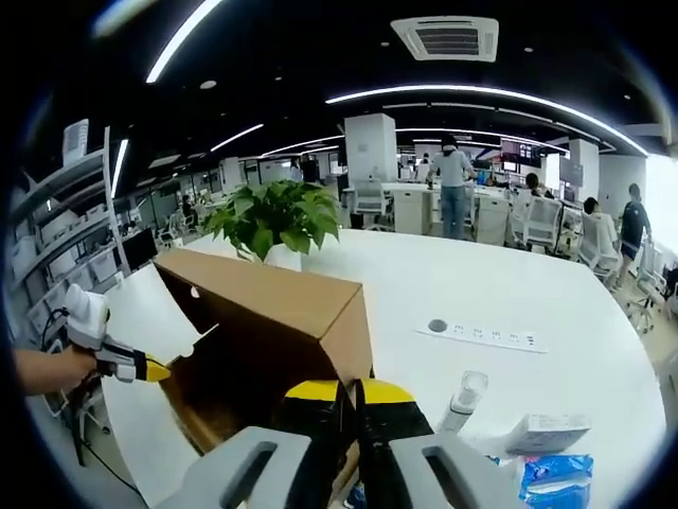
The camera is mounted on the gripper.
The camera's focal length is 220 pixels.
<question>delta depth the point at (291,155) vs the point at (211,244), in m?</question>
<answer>roughly 4.27 m</answer>
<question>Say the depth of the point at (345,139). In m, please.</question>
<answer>roughly 4.77 m</answer>
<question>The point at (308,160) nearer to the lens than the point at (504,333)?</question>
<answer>no</answer>
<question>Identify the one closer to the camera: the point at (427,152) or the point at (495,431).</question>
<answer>the point at (495,431)</answer>
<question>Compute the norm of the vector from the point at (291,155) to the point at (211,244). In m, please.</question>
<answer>roughly 5.33 m</answer>
